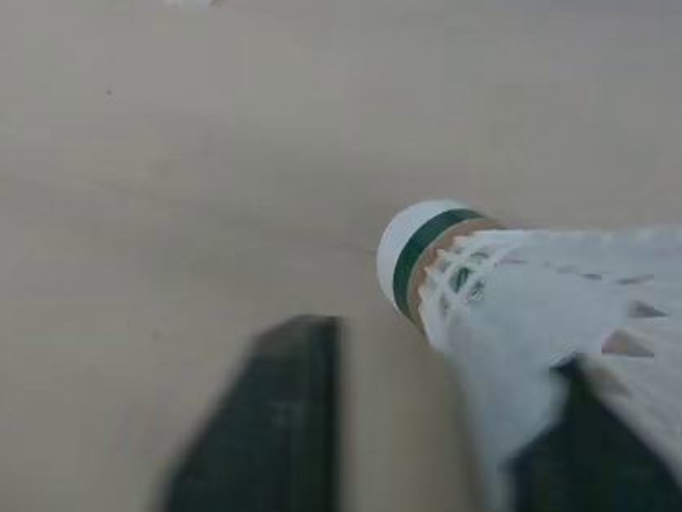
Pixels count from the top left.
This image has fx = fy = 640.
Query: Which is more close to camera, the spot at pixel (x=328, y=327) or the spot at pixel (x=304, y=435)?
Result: the spot at pixel (x=304, y=435)
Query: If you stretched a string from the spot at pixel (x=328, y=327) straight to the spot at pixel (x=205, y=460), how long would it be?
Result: 3 centimetres
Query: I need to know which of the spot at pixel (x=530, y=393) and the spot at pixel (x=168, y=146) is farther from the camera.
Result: the spot at pixel (x=168, y=146)
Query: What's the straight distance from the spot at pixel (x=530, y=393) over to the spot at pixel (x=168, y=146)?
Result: 16 centimetres
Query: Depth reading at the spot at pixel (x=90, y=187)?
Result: 20 centimetres
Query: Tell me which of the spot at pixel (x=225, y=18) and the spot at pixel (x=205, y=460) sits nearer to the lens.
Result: the spot at pixel (x=205, y=460)
